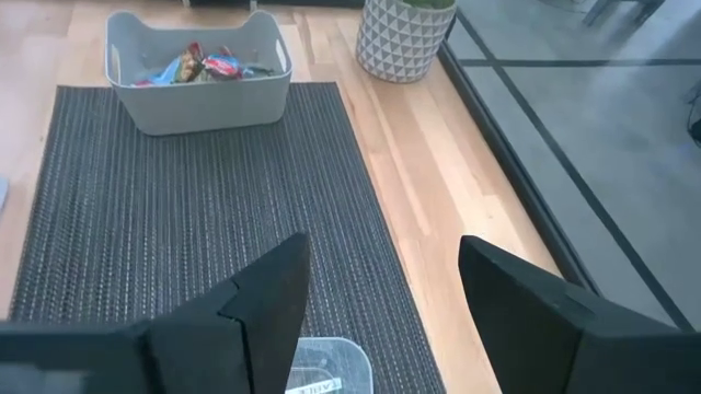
closest to lens, the spot at pixel <490, 313> or the spot at pixel <295, 209>: the spot at pixel <490, 313>
camera distance difference the spot at pixel <664, 29> vs the spot at pixel <559, 352>: 2.948 m
point-to-point distance the spot at pixel <490, 313>–the spot at pixel <642, 82>: 3.219 m
the spot at pixel <429, 297> camera depth: 0.382 m
